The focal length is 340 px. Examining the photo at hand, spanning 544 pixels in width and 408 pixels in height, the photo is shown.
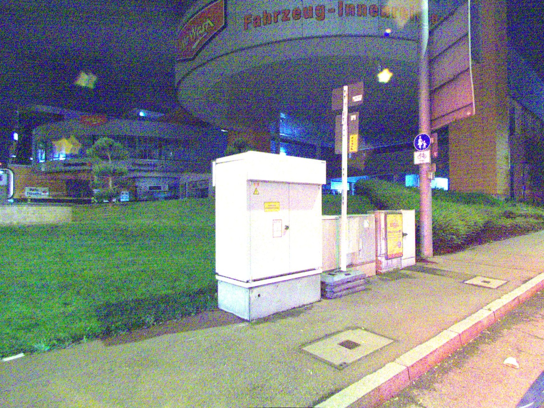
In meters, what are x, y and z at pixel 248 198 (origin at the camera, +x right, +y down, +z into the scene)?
(-0.27, -0.06, 3.92)

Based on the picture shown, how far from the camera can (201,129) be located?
5312 centimetres

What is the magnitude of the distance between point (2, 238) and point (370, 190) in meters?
13.2

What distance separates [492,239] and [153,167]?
150ft

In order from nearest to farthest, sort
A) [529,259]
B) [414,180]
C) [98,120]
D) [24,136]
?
[529,259], [98,120], [24,136], [414,180]

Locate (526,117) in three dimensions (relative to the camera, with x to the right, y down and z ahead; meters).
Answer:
(31.03, -10.09, 39.67)

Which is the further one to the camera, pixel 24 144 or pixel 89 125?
pixel 24 144

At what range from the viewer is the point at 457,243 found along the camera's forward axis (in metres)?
9.88

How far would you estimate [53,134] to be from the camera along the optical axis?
5018 centimetres

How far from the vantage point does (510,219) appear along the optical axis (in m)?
16.1

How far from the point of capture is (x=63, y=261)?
513 cm

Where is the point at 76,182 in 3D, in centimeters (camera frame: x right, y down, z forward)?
(-3323, -348, 5888)

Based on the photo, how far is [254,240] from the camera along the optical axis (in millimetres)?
3924

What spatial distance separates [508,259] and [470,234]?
4142mm

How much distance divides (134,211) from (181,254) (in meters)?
5.56

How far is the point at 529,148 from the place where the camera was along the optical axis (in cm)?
3366

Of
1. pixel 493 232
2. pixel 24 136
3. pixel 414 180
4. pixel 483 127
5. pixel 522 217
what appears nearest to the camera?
pixel 493 232

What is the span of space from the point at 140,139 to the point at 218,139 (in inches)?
515

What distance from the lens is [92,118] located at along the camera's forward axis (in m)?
48.3

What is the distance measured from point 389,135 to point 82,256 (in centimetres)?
4999

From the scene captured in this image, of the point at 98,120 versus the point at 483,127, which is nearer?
the point at 483,127

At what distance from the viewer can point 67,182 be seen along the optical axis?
5811 cm

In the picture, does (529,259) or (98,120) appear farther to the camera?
(98,120)
